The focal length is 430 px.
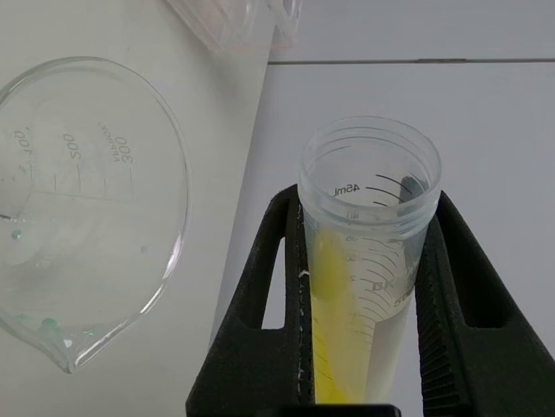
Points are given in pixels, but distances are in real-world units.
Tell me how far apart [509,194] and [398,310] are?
282mm

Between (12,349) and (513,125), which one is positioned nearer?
(12,349)

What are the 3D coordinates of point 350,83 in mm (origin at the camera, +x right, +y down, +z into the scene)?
(72, -123, 421)

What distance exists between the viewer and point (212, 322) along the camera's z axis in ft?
1.285

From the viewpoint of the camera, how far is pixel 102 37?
0.832ft

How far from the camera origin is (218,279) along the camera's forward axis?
1.295 ft

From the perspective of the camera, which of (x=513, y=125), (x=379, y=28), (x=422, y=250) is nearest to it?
(x=422, y=250)

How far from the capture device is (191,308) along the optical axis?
0.358 metres

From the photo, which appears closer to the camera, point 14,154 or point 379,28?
point 14,154

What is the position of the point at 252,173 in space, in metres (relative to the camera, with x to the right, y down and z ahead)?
(-0.024, -0.035, 0.434)

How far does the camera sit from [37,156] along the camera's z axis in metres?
0.184

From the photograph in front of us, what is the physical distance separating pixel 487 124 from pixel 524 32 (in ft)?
0.312

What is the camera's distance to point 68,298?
0.810ft

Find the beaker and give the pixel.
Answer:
(72, 203)

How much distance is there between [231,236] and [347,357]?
0.307 m

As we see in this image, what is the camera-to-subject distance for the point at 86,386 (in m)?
0.263

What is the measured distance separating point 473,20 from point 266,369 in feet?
1.375

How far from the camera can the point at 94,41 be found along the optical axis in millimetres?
249
